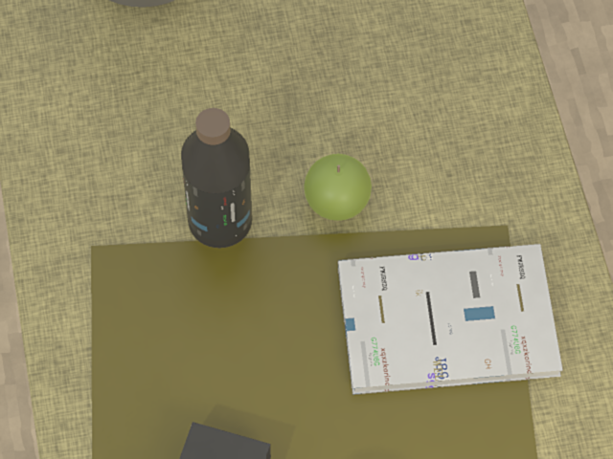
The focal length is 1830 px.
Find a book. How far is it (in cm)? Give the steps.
Position in the image: (448, 318)
Endpoints: (345, 327), (551, 309)
Span in pixels = sqrt((551 - 345)^2 + (327 - 309)^2) = 207 px
Actual span: about 19.1 cm
Distance = focal length * actual span / span in pixels = 1830 * 19.1 / 207 = 168.9 cm
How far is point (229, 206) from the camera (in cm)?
166.0
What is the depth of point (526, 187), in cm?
176.3
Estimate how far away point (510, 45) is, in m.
1.841
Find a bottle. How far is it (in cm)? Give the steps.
Position in the image: (216, 181)
Endpoints: (183, 179), (250, 176)
Span in pixels = sqrt((250 - 183)^2 + (179 - 176)^2) = 67 px
Actual span: about 6.0 cm
Distance = focal length * actual span / span in pixels = 1830 * 6.0 / 67 = 163.9 cm
